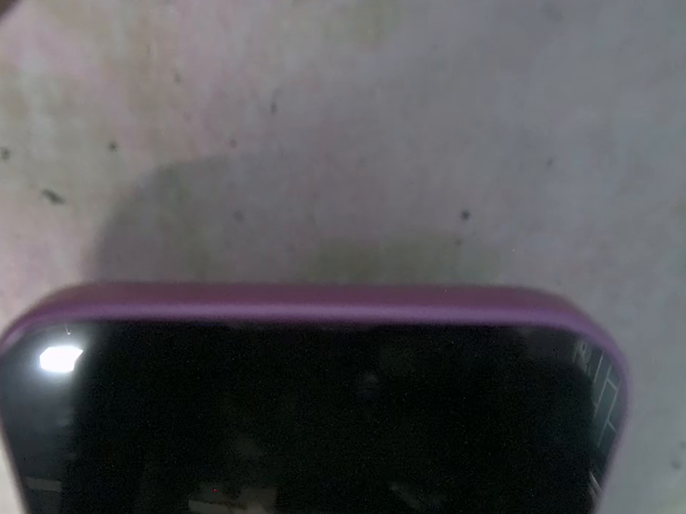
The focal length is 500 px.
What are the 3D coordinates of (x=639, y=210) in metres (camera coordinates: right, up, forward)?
(0.039, 0.005, 0.074)

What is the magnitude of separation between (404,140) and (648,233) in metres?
0.036

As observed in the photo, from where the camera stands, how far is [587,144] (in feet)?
0.231

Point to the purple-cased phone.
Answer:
(313, 488)

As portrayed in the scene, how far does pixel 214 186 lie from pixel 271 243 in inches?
0.40

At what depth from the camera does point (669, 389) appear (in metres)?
0.082

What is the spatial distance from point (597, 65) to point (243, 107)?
4.3 cm

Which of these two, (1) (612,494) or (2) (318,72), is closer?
(2) (318,72)

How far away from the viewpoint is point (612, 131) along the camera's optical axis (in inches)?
2.77

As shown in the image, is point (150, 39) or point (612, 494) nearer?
point (150, 39)

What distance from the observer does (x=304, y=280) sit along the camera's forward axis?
0.232 ft

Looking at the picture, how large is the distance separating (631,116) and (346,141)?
0.036 meters

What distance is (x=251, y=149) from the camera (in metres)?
0.066

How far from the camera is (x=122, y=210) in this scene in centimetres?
6.6

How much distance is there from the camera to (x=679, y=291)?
78mm

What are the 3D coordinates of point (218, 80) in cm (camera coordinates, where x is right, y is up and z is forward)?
(-1.5, 1.9, 6.3)

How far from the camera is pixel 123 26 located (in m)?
0.060
